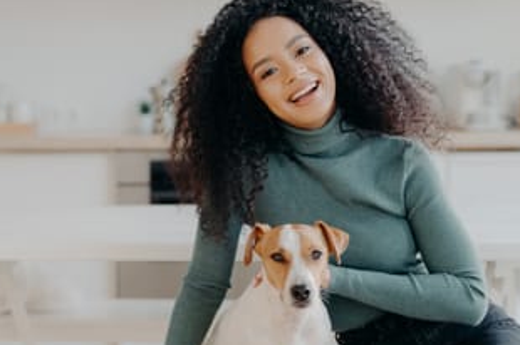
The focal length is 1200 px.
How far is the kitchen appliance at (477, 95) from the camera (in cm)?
447.7
